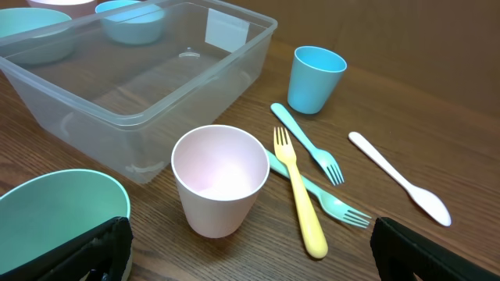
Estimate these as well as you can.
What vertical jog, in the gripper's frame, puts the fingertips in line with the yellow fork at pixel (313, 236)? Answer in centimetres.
11.3 cm down.
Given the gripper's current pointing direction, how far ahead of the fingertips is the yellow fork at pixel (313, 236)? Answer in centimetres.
About 10.9 cm.
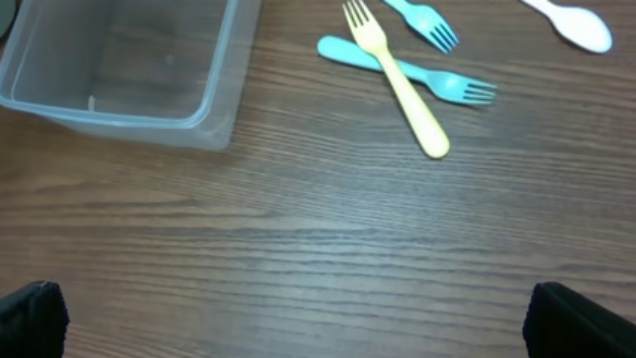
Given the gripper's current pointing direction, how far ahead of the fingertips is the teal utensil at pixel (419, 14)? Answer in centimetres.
About 37.2 cm.
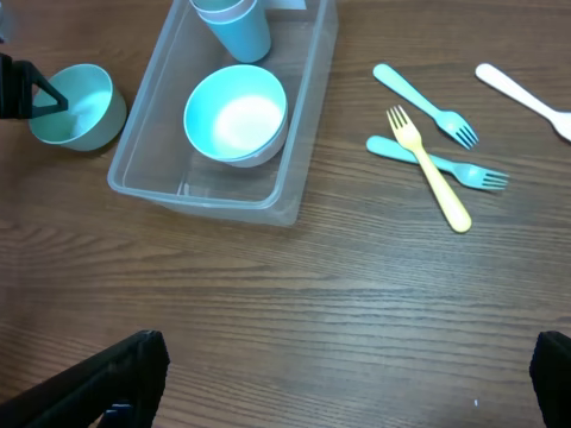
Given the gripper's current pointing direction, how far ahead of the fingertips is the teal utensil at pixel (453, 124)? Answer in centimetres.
About 36.5 cm.
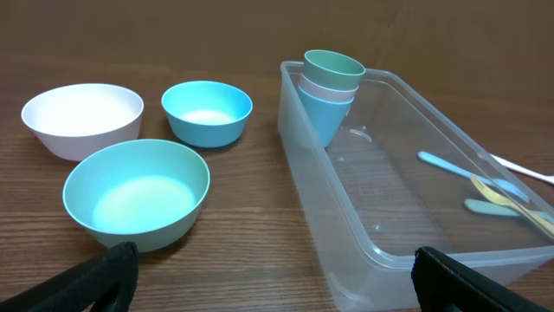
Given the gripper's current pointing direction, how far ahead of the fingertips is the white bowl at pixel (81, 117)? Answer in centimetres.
About 27.1 cm.
